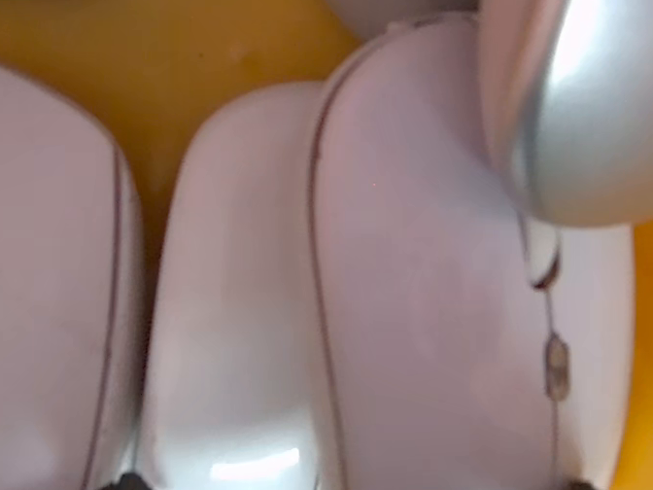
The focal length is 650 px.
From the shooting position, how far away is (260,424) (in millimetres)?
99

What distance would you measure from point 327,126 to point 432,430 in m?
0.037

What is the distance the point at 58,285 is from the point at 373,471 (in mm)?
53

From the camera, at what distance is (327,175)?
8.0 cm

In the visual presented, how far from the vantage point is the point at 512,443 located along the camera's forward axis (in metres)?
0.085

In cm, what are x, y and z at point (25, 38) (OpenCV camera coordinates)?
(-5.1, -3.3, 10.9)

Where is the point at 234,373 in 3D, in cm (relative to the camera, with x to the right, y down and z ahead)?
(-1.3, 1.7, 9.8)

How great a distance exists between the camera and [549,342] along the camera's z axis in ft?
0.285

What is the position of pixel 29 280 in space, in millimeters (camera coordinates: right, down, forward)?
(-44, 4, 99)

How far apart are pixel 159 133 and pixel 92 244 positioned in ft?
0.084

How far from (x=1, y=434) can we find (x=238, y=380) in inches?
1.38

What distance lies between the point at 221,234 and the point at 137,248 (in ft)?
0.049

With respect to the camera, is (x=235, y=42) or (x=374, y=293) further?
(x=235, y=42)

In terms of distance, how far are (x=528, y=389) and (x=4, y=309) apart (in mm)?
75

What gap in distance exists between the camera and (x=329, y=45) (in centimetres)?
11.5

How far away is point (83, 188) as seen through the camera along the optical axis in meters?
0.101

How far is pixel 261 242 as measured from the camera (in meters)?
0.098

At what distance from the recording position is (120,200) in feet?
0.334

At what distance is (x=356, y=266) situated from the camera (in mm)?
80
